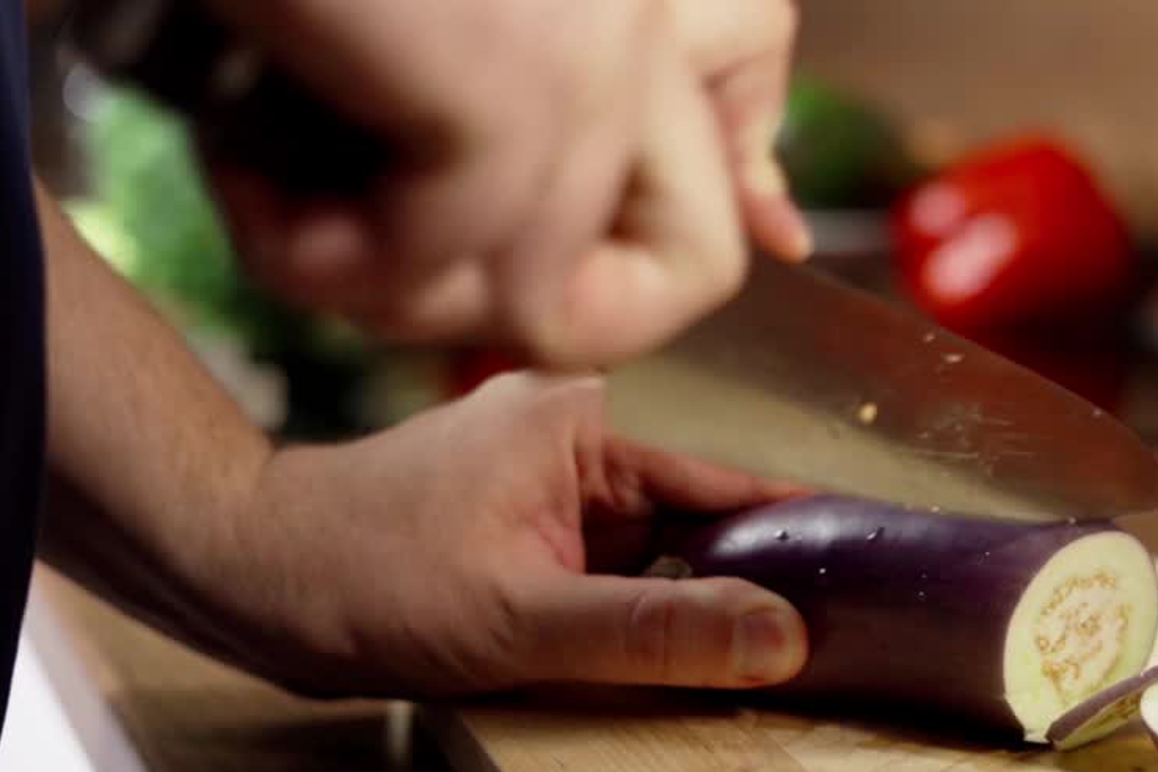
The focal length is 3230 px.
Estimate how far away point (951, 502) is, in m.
0.767
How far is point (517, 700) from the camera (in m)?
0.795
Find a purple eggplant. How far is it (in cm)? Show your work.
Pixel: (945, 603)
Opposite edges: (661, 564), (1154, 640)
Size in pixels = √((1154 − 661)² + (640 − 564)²) = 499 px
Physical size ≈ 12.1 cm
Distance from the camera = focal length × physical size ÷ size in pixels = 3230 × 12.1 ÷ 499 = 78.3 cm
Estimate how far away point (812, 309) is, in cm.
78.2
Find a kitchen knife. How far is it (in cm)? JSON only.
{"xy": [877, 408], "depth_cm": 77.6}
